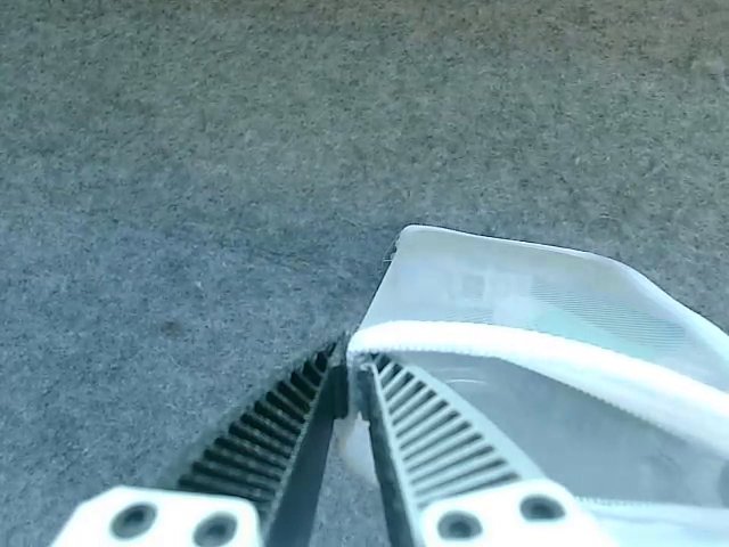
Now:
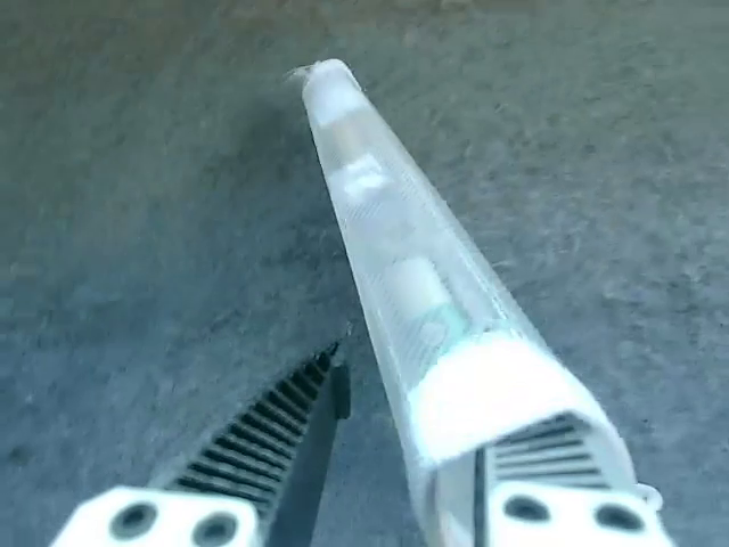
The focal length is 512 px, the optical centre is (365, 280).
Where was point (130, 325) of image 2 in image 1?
[304, 252]
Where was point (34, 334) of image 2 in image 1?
[219, 229]
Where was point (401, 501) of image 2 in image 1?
hidden
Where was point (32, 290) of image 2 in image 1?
[229, 188]
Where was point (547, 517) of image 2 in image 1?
on the gripper
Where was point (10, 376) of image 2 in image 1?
[188, 258]
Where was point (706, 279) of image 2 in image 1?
out of view
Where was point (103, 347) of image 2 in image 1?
[275, 263]
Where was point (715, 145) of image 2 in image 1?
out of view
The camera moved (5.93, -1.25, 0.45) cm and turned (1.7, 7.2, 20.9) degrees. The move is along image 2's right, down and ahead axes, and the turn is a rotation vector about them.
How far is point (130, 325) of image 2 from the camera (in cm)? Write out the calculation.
Same point in image 1: (304, 252)
Lens distortion: small
With the camera's turn undone = (304, 252) rotated by (-1.7, -7.2, -20.9) degrees = (235, 302)
Shift in x = 235 - 130 = 105 px
Pixels from centre = 235 - 365 = -130 px
Depth = (focal length * move right - pixels from centre * move ahead) / shift = (512 * 5.93 - (-130) * 0.45) / 105 = (3036.16 - (-58.5)) / 105 = 3094.66 / 105 = 29.5 cm
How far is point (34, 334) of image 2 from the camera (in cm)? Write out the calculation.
Same point in image 1: (219, 229)
Lens distortion: small
With the camera's turn undone = (219, 229) rotated by (-1.7, -7.2, -20.9) degrees = (142, 312)
Shift in x = 142 - 34 = 108 px
Pixels from centre = 142 - 365 = -223 px
Depth = (focal length * move right - pixels from centre * move ahead) / shift = (512 * 5.93 - (-223) * 0.45) / 108 = (3036.16 - (-100.35)) / 108 = 3136.51 / 108 = 29.0 cm
